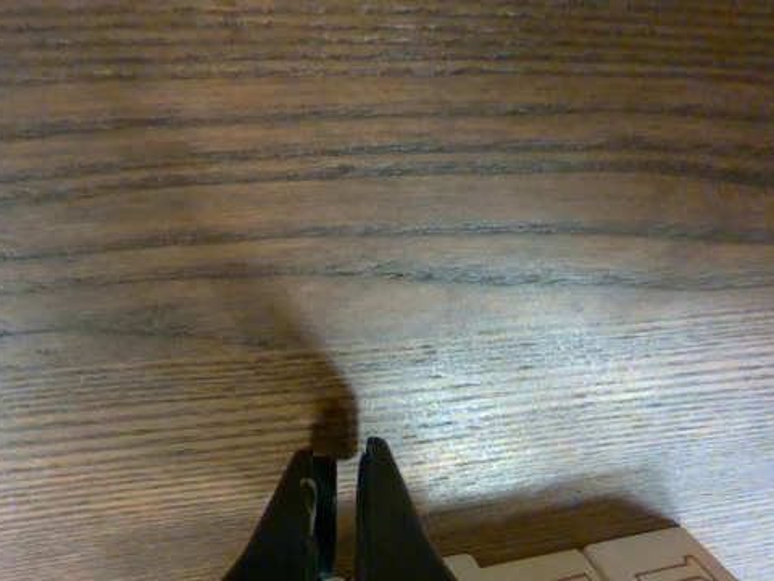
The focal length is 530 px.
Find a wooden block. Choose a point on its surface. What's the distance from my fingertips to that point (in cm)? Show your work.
Where the fingertips would meet: pixel (322, 477), depth ≈ 9.5 cm
Wooden block: pixel (660, 555), depth ≈ 12.6 cm
Forward = object depth - fingertip depth = 12.6 - 9.5 = 3.1 cm
Right of the fingertips ≈ 8.2 cm
Down from the fingertips ≈ 3.1 cm
Total distance = √(forward² + right² + down²) = √(3.1² + 8.2² + 3.1²) = 9.3 cm
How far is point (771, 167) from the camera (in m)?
0.096
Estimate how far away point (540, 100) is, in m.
0.082
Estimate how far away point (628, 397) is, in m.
0.113
